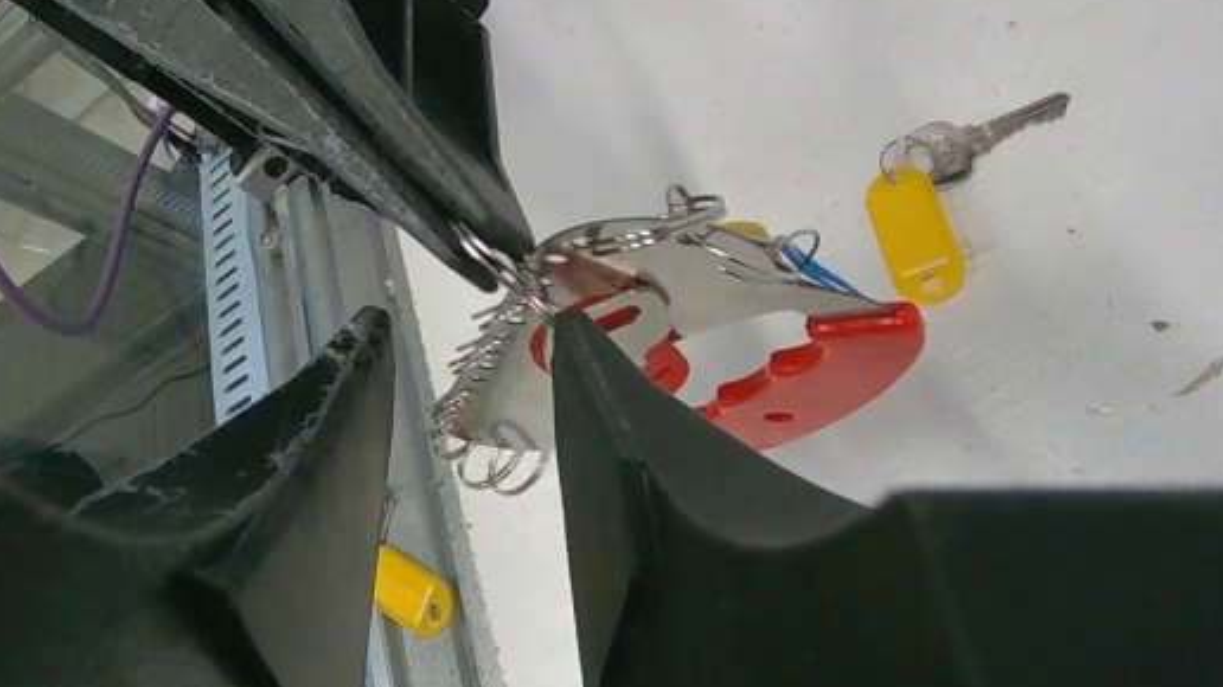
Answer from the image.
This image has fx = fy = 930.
Prompt: Which has fewer pixel columns between it and the image's right edge: the yellow-tagged key at (413,595) or the yellow tag at (918,245)?
A) the yellow-tagged key B) the yellow tag
Response: B

Prompt: If this photo were printed on clear film and viewed from the back, would the yellow tag at (918,245) be on the left or right of the yellow-tagged key at (413,595)?
A) left B) right
Response: A

